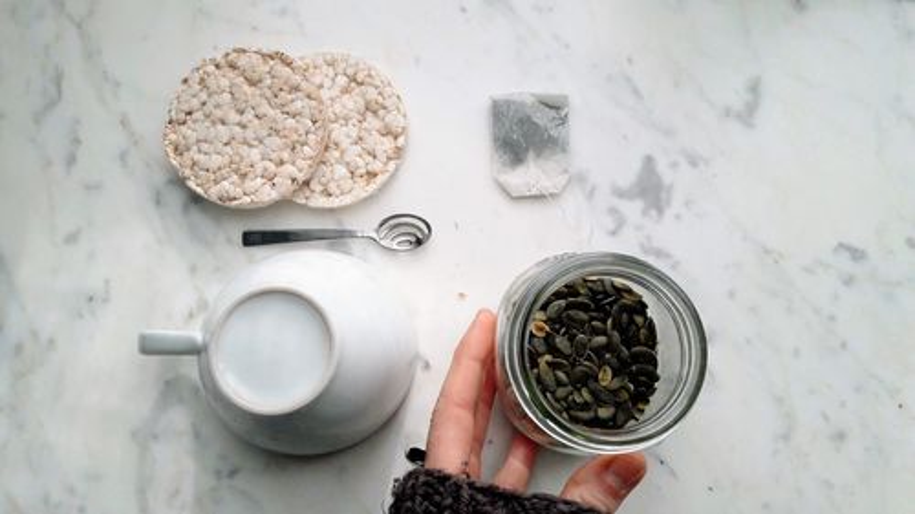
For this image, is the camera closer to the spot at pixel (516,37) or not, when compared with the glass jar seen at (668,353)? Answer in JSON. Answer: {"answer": false}
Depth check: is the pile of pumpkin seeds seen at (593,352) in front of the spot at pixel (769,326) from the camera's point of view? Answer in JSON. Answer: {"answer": true}
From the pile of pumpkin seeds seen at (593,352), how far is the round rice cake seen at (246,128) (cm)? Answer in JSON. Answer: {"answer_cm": 24.6}
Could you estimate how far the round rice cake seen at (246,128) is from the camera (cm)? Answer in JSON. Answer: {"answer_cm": 75.0}
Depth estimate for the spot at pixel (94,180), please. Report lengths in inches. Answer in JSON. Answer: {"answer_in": 30.2}
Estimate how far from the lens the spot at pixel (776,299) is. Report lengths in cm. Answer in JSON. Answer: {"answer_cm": 77.4}
